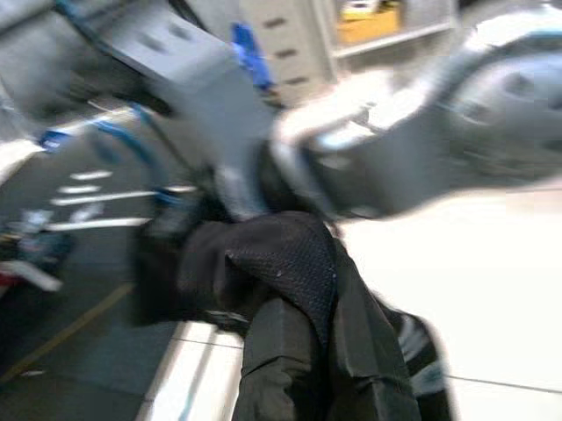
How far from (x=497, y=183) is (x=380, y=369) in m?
0.12

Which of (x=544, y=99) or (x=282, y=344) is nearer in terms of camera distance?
(x=282, y=344)

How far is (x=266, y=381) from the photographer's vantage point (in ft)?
0.19

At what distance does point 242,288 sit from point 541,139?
117 millimetres

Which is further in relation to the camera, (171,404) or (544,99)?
(171,404)

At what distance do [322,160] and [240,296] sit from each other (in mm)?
86

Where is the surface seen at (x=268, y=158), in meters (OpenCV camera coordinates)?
(-0.007, -0.024, 0.168)

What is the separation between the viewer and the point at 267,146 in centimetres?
16.7

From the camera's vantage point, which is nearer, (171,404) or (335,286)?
(335,286)

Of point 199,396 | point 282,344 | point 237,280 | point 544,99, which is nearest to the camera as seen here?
point 282,344

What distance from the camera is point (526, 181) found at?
13.9cm

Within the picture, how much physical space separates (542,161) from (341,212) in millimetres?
80

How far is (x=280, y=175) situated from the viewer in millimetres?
167

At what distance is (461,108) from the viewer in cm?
13.2

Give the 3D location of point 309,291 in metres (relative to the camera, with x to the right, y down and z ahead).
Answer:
(0.005, 0.016, 0.070)

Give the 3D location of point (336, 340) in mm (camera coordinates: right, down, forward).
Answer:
(10, 24, 65)

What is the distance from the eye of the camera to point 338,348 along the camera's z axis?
64 mm

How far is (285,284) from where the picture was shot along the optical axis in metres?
0.07

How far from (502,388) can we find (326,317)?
0.99m

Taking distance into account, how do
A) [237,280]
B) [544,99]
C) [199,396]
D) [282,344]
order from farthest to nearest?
[199,396] > [544,99] > [237,280] > [282,344]

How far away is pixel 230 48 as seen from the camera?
0.16 m

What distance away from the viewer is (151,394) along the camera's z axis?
38.99 inches
